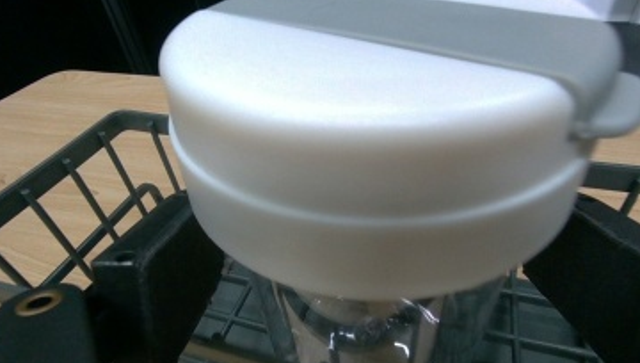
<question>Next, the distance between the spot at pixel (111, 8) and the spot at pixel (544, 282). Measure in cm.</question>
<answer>Estimated: 136.1cm.</answer>
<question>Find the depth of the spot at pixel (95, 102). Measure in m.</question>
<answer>It's about 0.430m away.</answer>
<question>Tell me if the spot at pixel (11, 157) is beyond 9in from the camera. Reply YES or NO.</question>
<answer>YES.</answer>
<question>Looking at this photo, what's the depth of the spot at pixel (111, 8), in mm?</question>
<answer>Around 1152mm.</answer>
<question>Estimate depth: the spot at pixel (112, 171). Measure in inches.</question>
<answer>12.8in, roughly.</answer>
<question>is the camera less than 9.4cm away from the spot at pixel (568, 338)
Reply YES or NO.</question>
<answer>NO.</answer>
